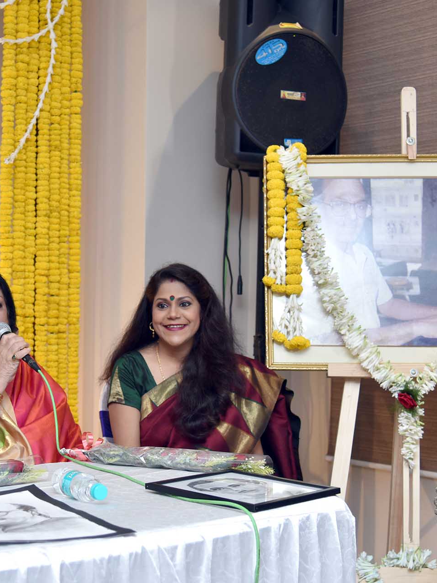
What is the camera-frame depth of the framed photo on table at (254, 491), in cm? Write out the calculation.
Opposite edges: (146, 484), (338, 492)
Real span across the view ~ 39.6 cm
Span in the image = sqrt((338 - 146)**2 + (492 - 484)**2) = 192 px
Focal length ~ 790 px
Distance = focal length * real span / span in the image = 790 * 39.6 / 192 = 162.9 cm
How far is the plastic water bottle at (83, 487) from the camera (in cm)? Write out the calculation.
Opposite edges: (52, 477), (107, 495)
Real span across the view ~ 11.1 cm
Span in the image = sqrt((107 - 52)**2 + (495 - 477)**2) = 58 px
Distance = focal length * real span / span in the image = 790 * 11.1 / 58 = 151.2 cm
